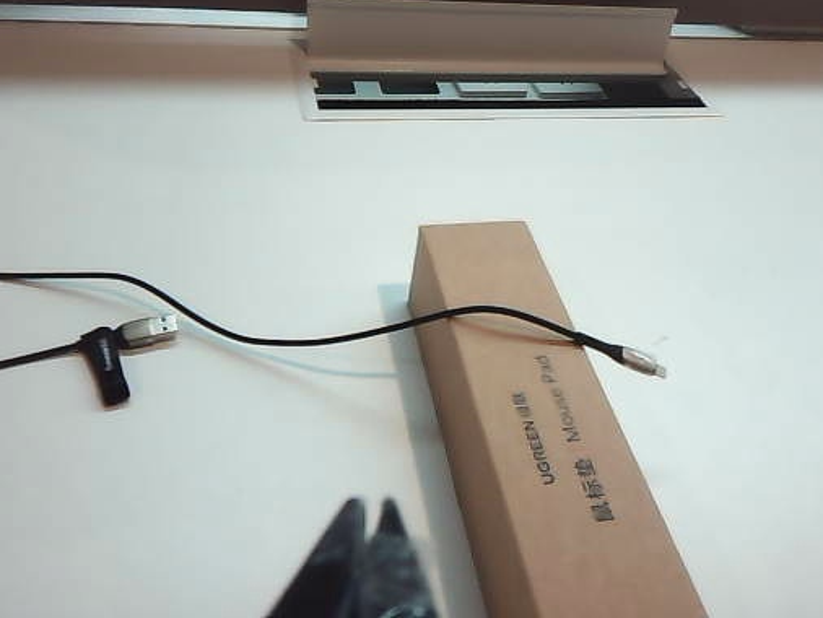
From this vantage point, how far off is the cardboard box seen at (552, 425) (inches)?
13.1 in.
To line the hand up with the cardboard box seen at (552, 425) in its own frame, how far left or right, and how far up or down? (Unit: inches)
2.2 in right; 6.2 in down.
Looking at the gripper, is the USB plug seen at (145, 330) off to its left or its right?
Left.
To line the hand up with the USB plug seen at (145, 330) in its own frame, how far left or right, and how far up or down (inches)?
6.2 in left; 6.6 in down.
